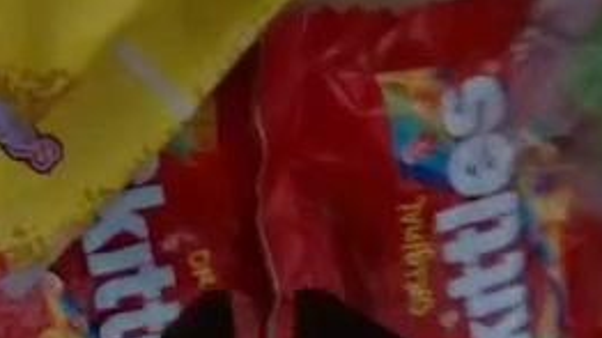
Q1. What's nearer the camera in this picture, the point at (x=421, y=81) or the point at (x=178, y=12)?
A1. the point at (x=178, y=12)

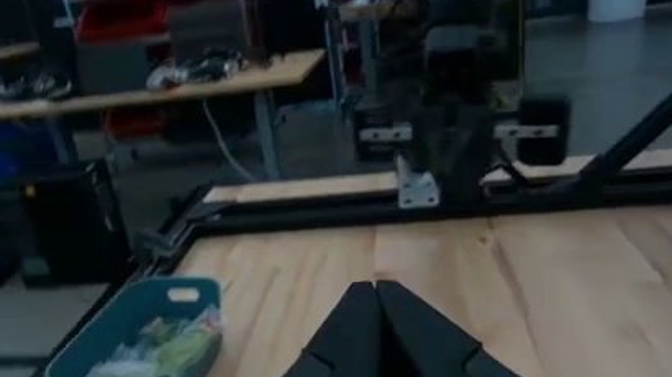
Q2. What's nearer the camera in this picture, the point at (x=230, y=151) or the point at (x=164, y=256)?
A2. the point at (x=164, y=256)

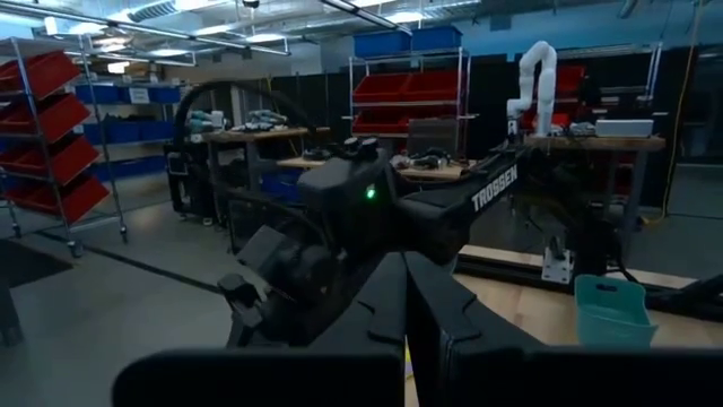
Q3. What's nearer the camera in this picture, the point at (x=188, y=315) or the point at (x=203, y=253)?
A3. the point at (x=188, y=315)

